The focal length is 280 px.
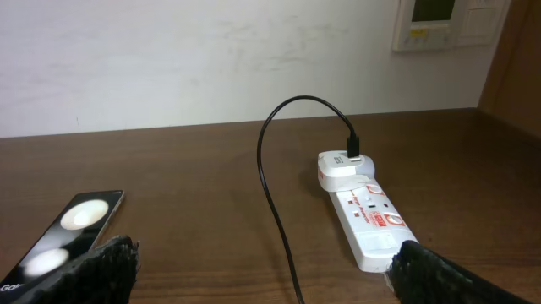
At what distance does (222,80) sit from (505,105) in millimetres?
623

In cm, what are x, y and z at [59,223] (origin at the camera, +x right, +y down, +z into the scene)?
(-26.6, 9.2, 34.7)

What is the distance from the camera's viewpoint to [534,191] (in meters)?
0.384

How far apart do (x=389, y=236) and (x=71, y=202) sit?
1.376ft

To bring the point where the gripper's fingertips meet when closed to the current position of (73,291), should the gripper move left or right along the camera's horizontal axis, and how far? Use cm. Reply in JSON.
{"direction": "left", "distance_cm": 4.7}

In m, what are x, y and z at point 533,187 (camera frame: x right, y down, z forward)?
(0.383, 0.051, 0.392)

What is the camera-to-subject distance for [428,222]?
336 mm

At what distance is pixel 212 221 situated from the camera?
352 mm

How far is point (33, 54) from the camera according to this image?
52.3 centimetres

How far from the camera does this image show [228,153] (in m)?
0.507

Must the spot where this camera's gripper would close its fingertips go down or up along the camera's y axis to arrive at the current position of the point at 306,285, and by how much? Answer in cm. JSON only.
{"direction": "down", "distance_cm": 9.8}

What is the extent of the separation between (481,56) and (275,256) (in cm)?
64.9

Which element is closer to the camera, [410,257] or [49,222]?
[410,257]

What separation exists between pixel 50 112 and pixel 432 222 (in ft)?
2.402

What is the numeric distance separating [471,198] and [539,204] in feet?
0.264

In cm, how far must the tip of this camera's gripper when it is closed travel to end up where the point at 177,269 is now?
23.6

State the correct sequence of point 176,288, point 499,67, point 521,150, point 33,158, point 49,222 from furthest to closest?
point 499,67
point 33,158
point 521,150
point 49,222
point 176,288

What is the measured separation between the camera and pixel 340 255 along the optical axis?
299mm

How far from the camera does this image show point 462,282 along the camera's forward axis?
65mm

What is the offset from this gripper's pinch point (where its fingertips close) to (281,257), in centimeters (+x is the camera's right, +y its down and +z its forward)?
(1.4, 8.2, 20.5)

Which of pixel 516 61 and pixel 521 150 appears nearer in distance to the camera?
pixel 521 150

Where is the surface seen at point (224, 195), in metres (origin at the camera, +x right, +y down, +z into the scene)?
(-0.063, 0.064, 0.399)

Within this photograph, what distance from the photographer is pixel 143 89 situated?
1.886ft

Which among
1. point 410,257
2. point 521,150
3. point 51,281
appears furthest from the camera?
point 521,150

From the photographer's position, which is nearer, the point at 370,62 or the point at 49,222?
the point at 49,222

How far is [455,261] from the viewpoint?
28.6cm

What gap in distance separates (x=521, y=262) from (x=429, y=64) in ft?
1.496
